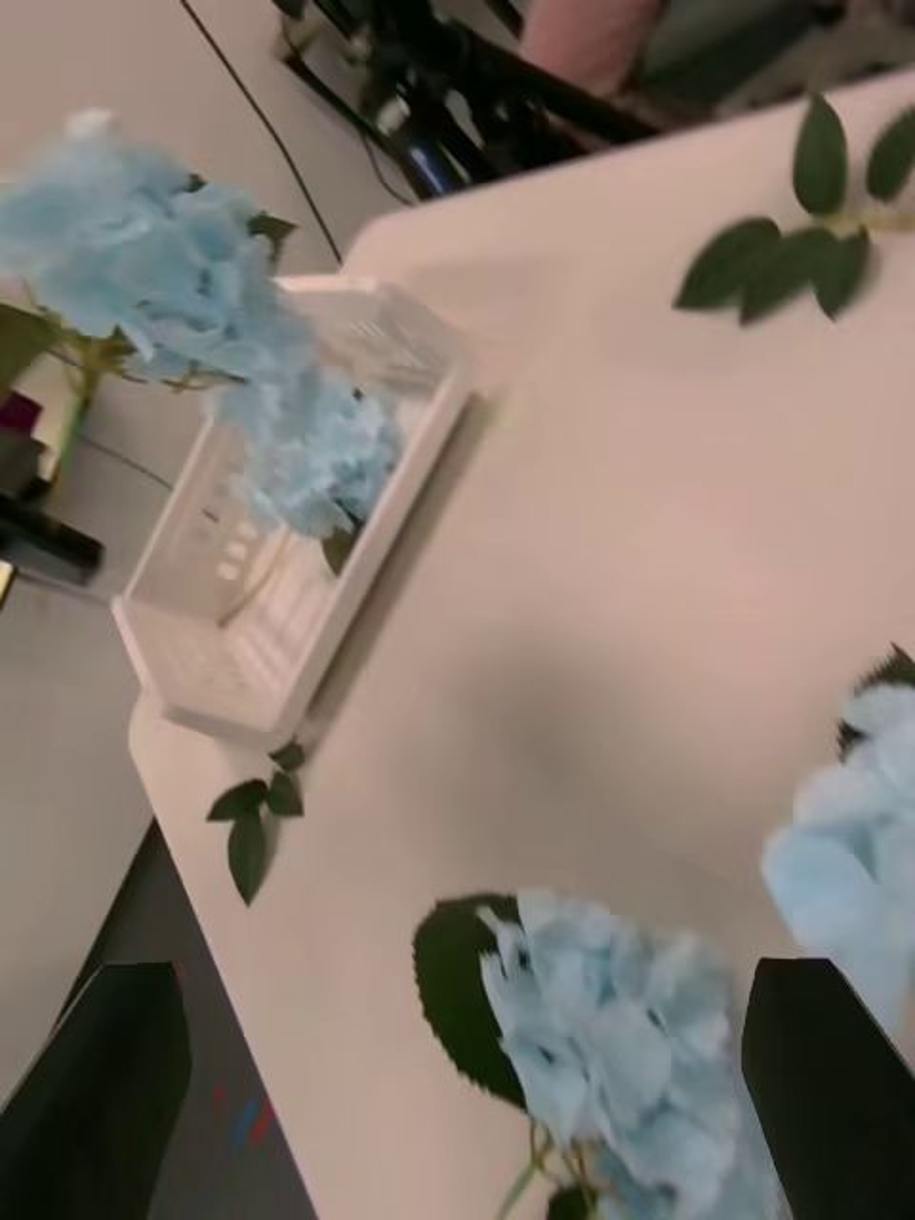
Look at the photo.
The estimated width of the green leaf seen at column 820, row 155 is 2.6 cm.
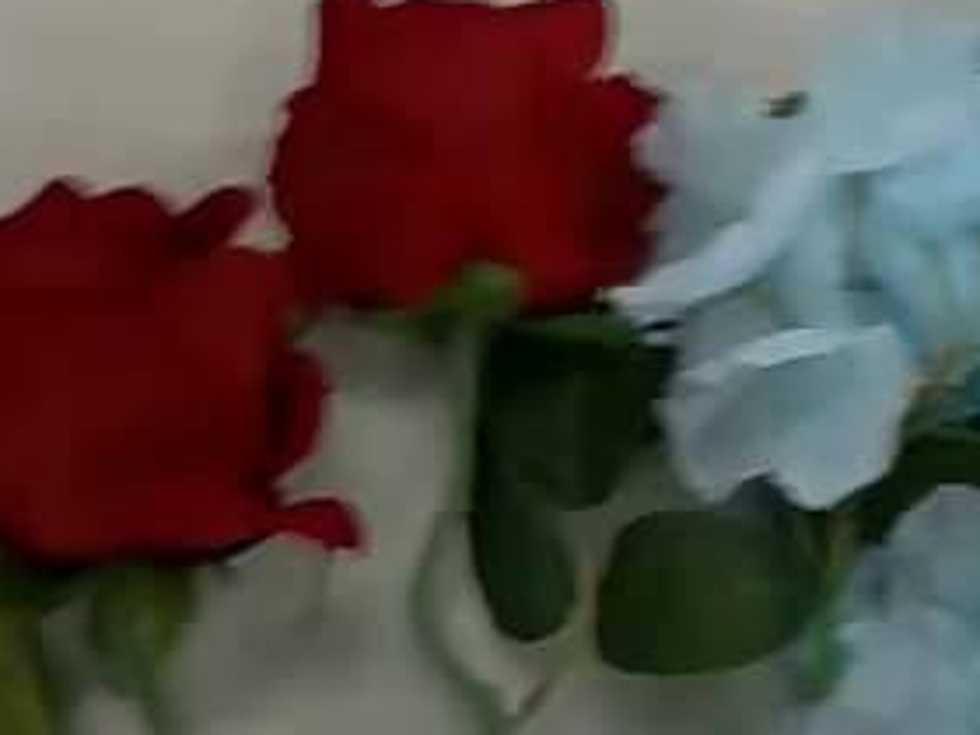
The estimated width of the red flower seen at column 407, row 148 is 7.1 cm.
